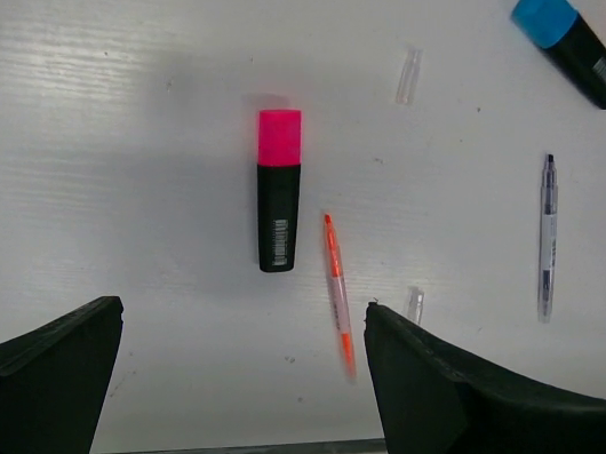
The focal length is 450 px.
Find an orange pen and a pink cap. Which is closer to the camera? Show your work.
Orange pen: pixel (341, 308), depth ≈ 33.7 cm
Pink cap: pixel (279, 125), depth ≈ 26.8 cm
Compare the depths: 26.8 < 33.7
Answer: pink cap
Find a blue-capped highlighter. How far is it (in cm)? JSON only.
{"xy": [544, 15], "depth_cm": 27.6}
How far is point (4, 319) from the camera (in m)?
0.291
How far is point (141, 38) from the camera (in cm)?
25.0
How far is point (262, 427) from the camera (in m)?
0.365
